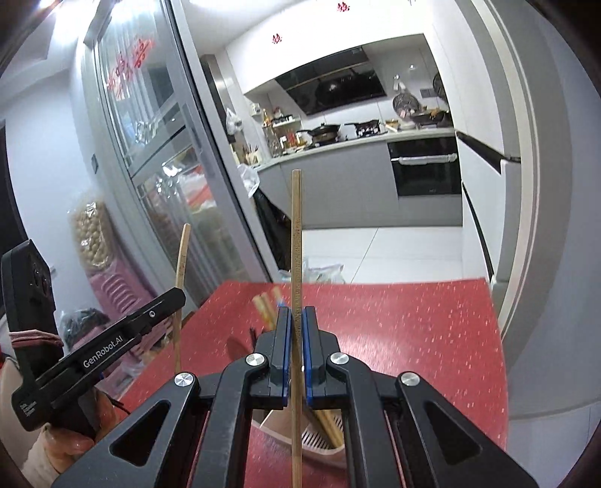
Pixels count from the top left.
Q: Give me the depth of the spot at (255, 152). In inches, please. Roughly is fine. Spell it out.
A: Eighty-nine inches
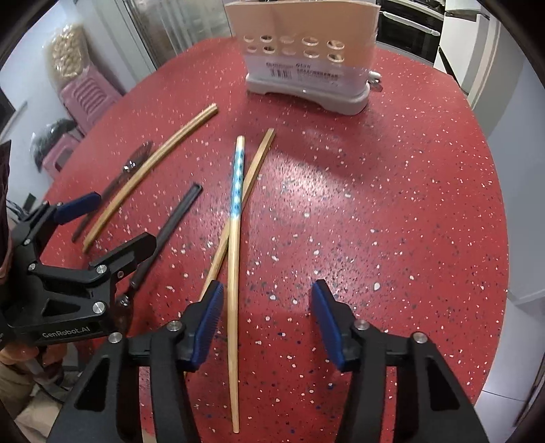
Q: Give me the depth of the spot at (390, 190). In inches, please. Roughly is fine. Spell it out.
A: Six inches
